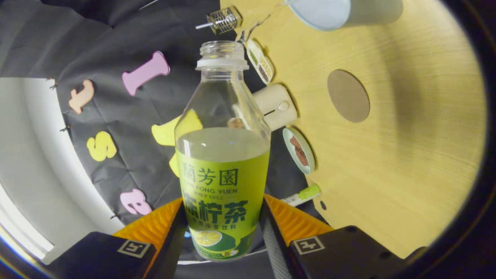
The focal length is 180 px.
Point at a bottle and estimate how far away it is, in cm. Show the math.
Position in the image: (222, 132)
Opposite edges: (177, 151), (268, 151)
Span in pixels = 268 − 177 = 91 px
Real span ≈ 4.9 cm
Distance from the camera = focal length × real span ÷ span in pixels = 180 × 4.9 ÷ 91 = 9.7 cm
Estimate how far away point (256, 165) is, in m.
0.091
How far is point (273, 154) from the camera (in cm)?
79.5
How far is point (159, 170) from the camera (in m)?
0.885
